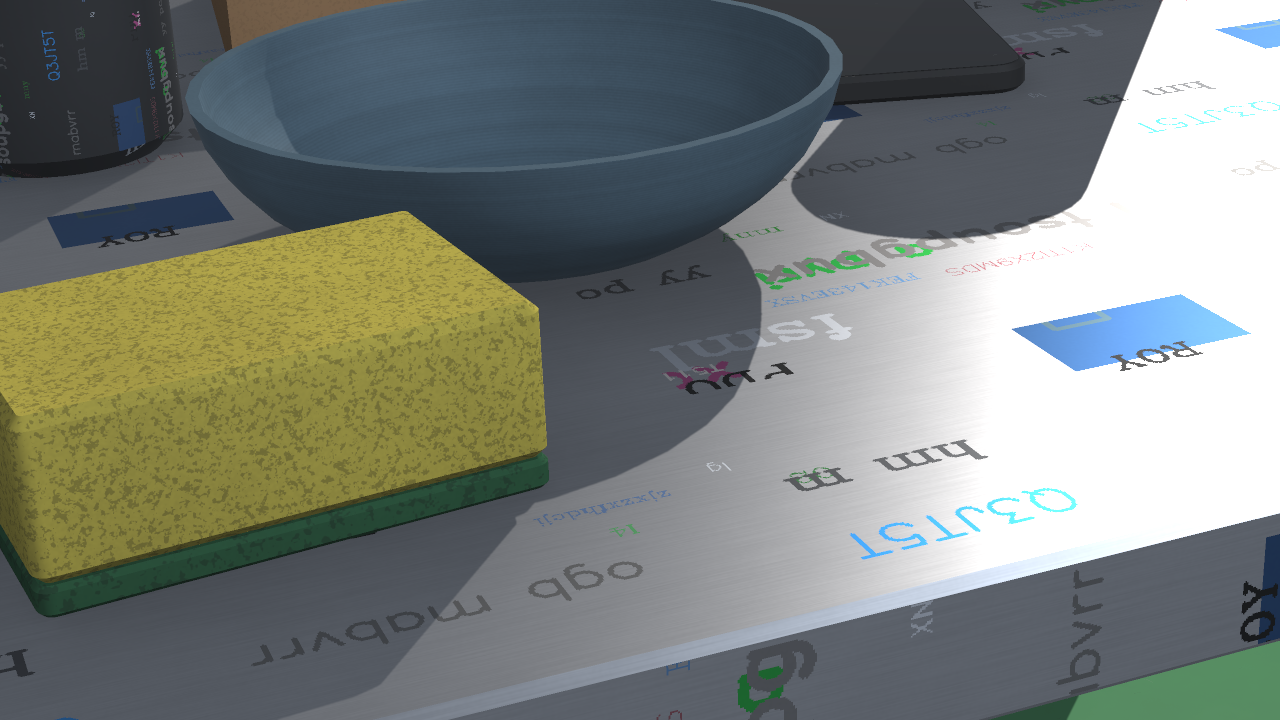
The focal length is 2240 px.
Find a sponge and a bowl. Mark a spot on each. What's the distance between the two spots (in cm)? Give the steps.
Sponge: pixel (257, 406), depth ≈ 37.9 cm
Bowl: pixel (520, 114), depth ≈ 58.5 cm
Difference across the image ≈ 7.9 cm
Depth difference = 58.5 - 37.9 = 20.6 cm
Total distance = √(difference across the image² + depth difference²) = √(7.9² + 20.6²) = 22.1 cm
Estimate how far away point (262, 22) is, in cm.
64.7
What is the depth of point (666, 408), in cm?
44.3
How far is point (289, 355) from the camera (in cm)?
38.1
